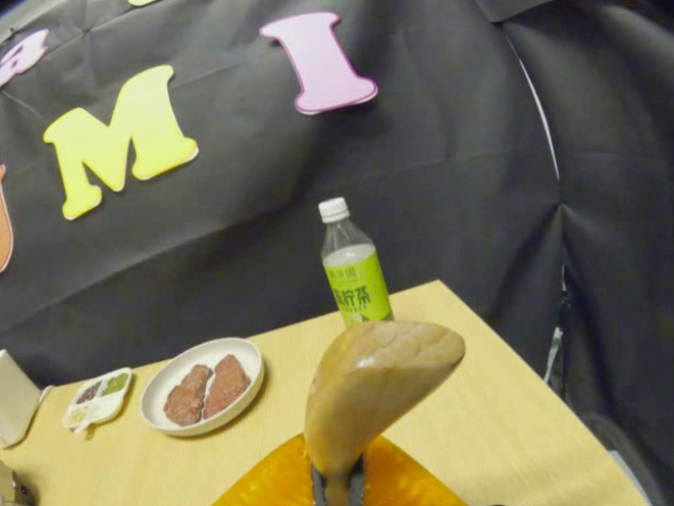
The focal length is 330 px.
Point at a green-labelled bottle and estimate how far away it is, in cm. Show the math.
Position in the image: (352, 270)
Opposite edges: (324, 269), (377, 254)
Span in the image = sqrt((377 - 324)^2 + (269 - 254)^2) = 55 px
Physical span: about 5.8 cm
Distance from the camera = focal length * physical span / span in the image = 330 * 5.8 / 55 = 34.8 cm
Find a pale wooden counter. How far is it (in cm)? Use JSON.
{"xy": [493, 439], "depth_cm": 23.0}
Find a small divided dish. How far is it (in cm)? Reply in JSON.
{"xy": [97, 400], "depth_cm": 45.0}
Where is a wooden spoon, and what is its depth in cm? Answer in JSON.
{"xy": [370, 388], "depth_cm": 8.1}
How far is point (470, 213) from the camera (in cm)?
61.8
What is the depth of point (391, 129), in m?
0.554
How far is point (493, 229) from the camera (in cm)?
63.0
